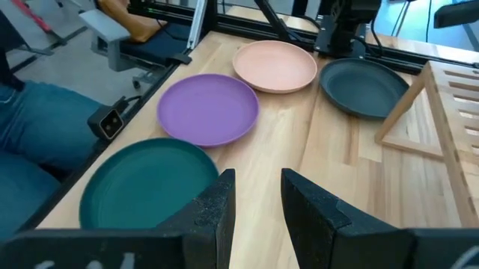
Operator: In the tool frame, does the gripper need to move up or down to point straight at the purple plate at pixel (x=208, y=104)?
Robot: In gripper coordinates, pointing straight at the purple plate at pixel (x=208, y=104) requires the gripper to move down.
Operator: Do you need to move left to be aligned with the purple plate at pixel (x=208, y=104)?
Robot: yes
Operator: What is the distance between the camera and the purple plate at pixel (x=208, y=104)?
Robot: The purple plate at pixel (x=208, y=104) sits about 50.4cm away.
